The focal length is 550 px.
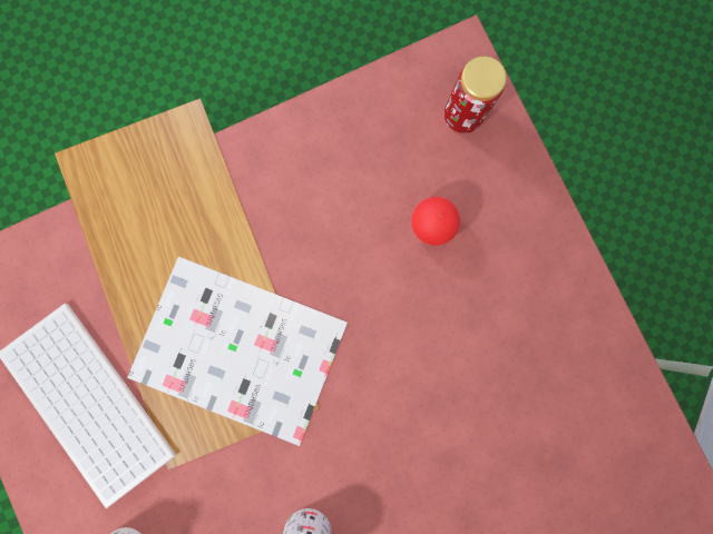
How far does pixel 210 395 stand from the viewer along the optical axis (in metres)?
0.89

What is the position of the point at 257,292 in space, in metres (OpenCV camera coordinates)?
(-0.161, 0.041, 0.902)

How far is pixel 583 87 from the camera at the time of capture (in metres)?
1.91

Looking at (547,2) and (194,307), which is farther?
(547,2)

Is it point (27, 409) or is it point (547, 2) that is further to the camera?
point (547, 2)

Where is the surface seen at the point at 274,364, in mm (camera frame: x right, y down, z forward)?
(-132, 157, 891)

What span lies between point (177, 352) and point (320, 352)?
23.0 cm

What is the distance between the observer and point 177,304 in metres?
0.90

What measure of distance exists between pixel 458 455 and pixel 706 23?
6.180 ft

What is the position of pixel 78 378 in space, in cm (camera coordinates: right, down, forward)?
(-43.8, 17.6, 87.0)

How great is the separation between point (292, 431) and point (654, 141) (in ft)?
5.44

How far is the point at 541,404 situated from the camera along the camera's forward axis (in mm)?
892

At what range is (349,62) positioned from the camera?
190.6cm

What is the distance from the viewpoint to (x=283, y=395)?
887mm

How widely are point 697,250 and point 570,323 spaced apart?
125.0 centimetres

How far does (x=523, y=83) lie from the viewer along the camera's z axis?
1.91 metres

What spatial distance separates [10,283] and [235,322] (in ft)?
1.23

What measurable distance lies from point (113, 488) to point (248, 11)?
162.7cm

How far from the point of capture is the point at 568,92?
1903 millimetres

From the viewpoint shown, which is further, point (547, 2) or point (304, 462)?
point (547, 2)

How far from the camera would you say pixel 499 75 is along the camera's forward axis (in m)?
0.79
